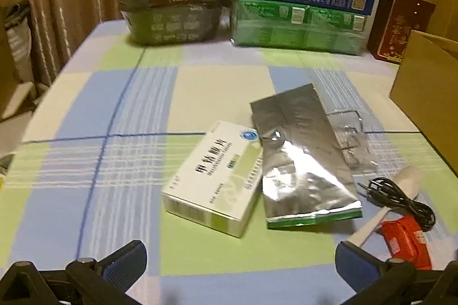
**If the dark wrapped package were turned to face the silver foil pouch, would it be facing to the left or right in the photo?
[A] left
[B] right**
[B] right

**Always grabbing the rightmost remaining item in view, which of the dark wrapped package or the silver foil pouch gets picked second?
[A] the dark wrapped package
[B] the silver foil pouch**
[A] the dark wrapped package

**Scanning upward from the bottom edge of the image, which of the silver foil pouch or the dark wrapped package do you hit first?
[A] the dark wrapped package
[B] the silver foil pouch**
[B] the silver foil pouch

**Pulled directly away from the camera, would the dark wrapped package lead the way ahead of the silver foil pouch?
[A] yes
[B] no**
[A] yes

**Assuming the silver foil pouch and the dark wrapped package were identical in real size, which would cover more pixels, the silver foil pouch or the dark wrapped package?
[A] the silver foil pouch
[B] the dark wrapped package**
[A] the silver foil pouch

